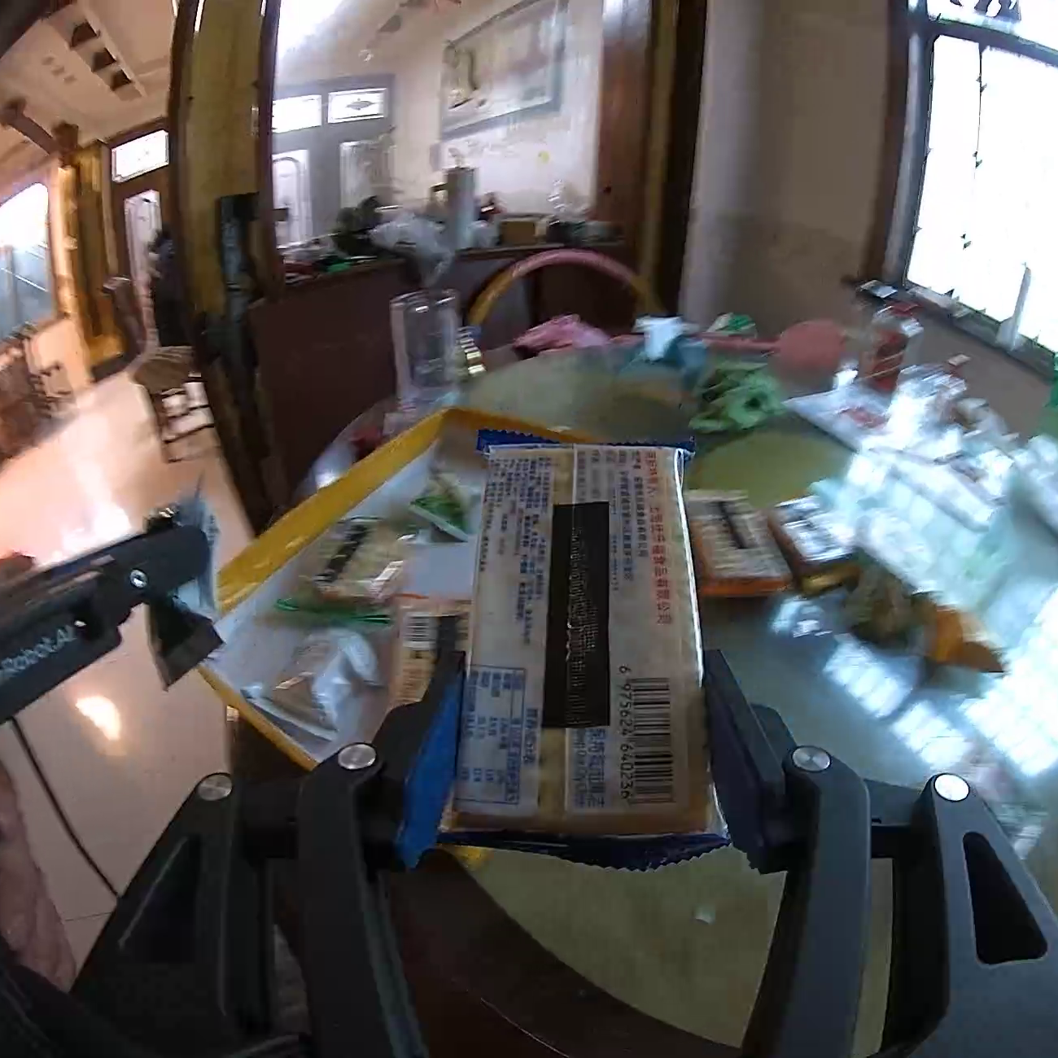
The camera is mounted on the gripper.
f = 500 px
The z-distance from the camera to the tray is 32.9 centimeters.
The physical width of the long cracker pack comes out to 5.2 centimeters.
The distance of the tray at (x=324, y=505) from the long cracker pack at (x=585, y=627) is about 29.0 centimeters.
The depth of the long cracker pack is 11.1 centimeters.
